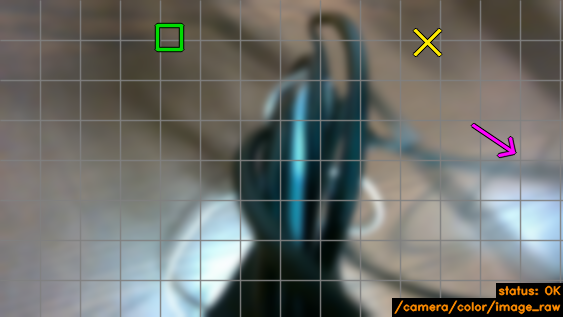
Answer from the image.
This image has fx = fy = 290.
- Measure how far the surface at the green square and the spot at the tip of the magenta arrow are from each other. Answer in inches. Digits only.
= 15.8
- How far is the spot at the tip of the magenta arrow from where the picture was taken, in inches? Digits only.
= 13.6
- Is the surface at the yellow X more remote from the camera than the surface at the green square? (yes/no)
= Yes.
